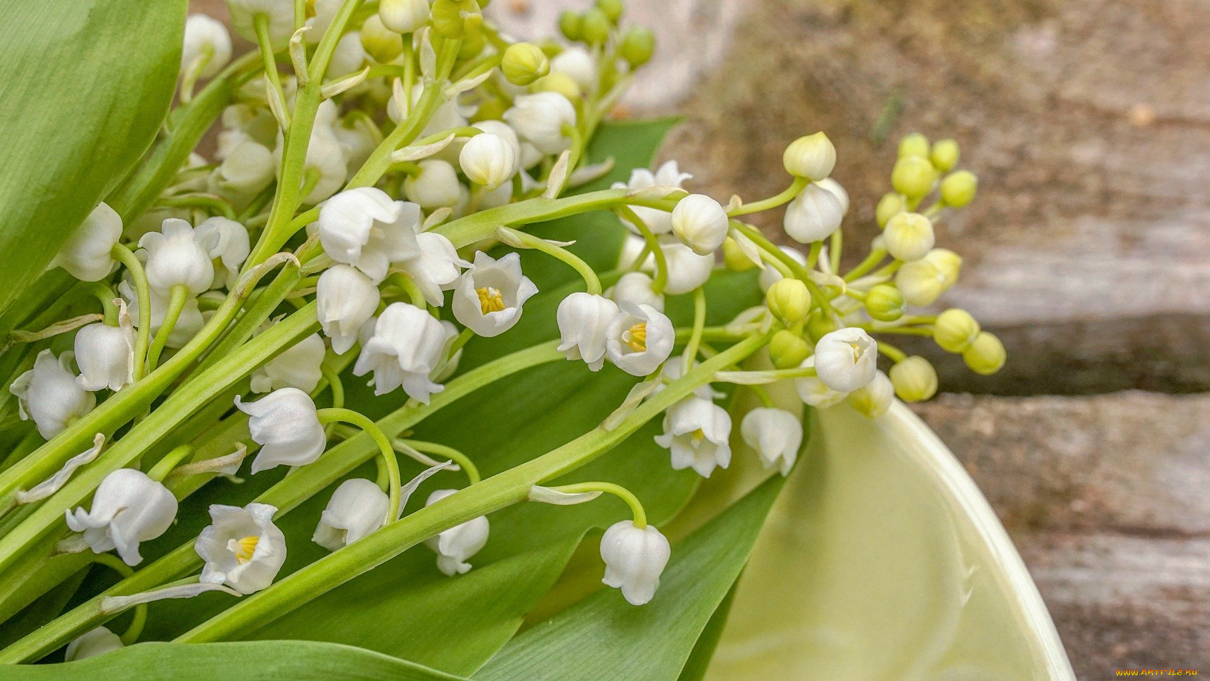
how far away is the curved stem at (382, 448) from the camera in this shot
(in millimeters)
About 115 millimeters
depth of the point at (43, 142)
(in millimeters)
About 112 millimeters
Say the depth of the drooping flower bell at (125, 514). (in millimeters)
About 108 millimeters
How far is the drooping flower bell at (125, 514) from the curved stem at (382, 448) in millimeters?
About 22 millimeters
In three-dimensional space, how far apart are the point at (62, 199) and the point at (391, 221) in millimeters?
About 29 millimeters
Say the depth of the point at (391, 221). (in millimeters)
About 110 millimeters
